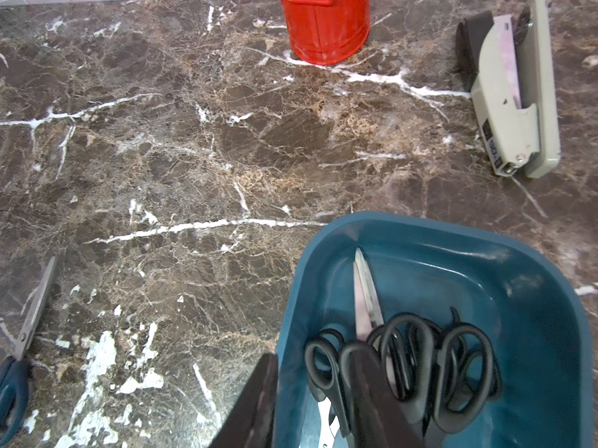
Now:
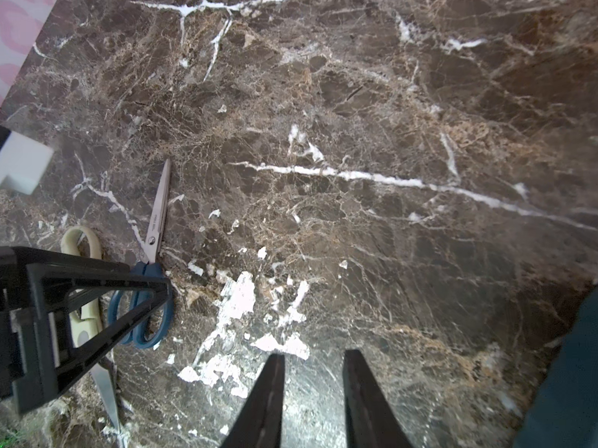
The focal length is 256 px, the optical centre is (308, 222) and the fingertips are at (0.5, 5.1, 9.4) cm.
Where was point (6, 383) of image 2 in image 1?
out of view
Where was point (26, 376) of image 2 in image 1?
out of view
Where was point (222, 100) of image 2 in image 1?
[73, 192]
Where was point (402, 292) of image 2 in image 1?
[224, 307]
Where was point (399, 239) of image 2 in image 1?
[216, 267]
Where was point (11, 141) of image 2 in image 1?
out of view
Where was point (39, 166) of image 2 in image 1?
out of view
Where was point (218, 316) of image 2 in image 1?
[87, 378]
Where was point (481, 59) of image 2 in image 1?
[252, 126]
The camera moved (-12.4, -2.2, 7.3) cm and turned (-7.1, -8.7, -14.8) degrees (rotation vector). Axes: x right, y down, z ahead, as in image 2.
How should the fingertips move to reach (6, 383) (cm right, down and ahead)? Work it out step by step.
Match in image 1: out of view, so can't triangulate
Depth: about 11.9 cm
Right of the camera: about -14.1 cm
Down from the camera: about 7.0 cm
Offset = (right, down, depth) - fingertips = (-14.1, 7.0, 11.9) - (0.5, 5.1, 9.4) = (-14.6, 1.9, 2.5) cm
Is that point where the fingertips would close? no
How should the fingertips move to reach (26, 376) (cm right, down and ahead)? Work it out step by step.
Match in image 1: out of view, so can't triangulate
Depth: about 12.0 cm
Right of the camera: about -13.3 cm
Down from the camera: about 6.8 cm
Offset = (right, down, depth) - fingertips = (-13.3, 6.8, 12.0) - (0.5, 5.1, 9.4) = (-13.8, 1.7, 2.6) cm
Is that point where the fingertips would close? no
